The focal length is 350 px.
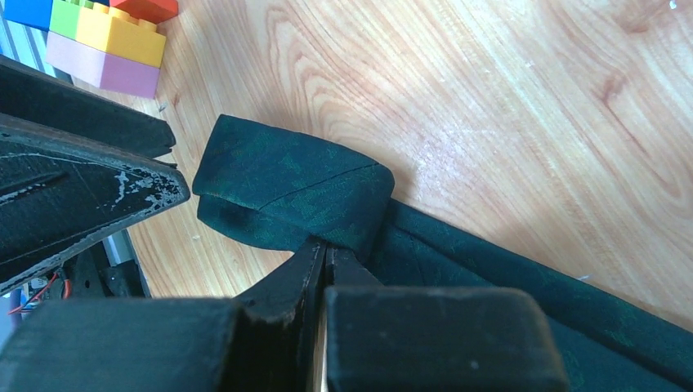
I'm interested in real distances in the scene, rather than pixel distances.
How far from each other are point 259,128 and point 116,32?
10.9 cm

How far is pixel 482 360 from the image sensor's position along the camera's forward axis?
1.17 inches

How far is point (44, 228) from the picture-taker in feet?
0.344

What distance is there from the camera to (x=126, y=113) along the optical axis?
154 millimetres

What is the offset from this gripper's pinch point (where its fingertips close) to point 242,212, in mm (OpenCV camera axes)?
(-39, -10, 6)

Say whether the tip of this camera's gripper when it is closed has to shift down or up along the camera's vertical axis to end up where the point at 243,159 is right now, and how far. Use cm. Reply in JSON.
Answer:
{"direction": "up", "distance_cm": 3.2}

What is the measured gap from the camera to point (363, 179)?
0.429 ft

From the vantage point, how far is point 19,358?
0.030m

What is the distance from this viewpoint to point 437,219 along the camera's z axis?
13.6 centimetres

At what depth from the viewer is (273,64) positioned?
0.564ft

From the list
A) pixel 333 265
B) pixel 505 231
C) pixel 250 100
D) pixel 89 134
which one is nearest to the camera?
pixel 333 265

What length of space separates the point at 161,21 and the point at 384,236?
18.6cm

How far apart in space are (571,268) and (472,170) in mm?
46

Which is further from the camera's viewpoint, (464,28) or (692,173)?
(464,28)

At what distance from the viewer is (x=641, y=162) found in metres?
0.107

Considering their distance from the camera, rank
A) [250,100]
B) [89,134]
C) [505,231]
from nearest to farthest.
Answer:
[505,231] → [89,134] → [250,100]

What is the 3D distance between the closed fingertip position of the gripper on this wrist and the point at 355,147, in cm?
4.0

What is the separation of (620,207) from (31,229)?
0.181m

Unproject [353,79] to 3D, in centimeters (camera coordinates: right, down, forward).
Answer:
(0.5, -5.0, 15.2)

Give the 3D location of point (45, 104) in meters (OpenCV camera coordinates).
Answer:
(-0.118, -0.035, 0.138)

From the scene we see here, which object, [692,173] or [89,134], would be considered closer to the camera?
[692,173]

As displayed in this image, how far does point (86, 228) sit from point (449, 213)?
0.412ft

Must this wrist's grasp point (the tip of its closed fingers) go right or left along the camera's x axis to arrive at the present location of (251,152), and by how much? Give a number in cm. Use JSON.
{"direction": "left", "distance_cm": 3.2}

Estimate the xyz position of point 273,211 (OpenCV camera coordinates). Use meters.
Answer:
(-0.027, 0.007, 0.135)

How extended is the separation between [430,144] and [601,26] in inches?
2.54

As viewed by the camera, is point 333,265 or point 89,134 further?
point 89,134

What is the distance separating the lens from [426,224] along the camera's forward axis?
0.444ft
